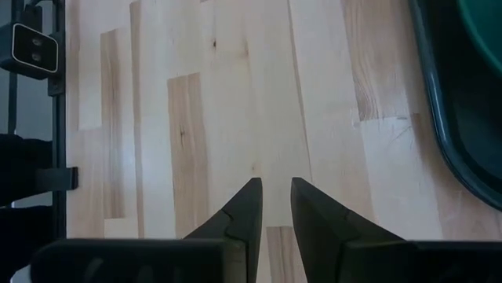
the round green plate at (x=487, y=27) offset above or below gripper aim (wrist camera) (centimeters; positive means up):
6.9
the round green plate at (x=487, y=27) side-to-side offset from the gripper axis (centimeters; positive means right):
15.1
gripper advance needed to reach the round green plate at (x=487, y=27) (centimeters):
9.6
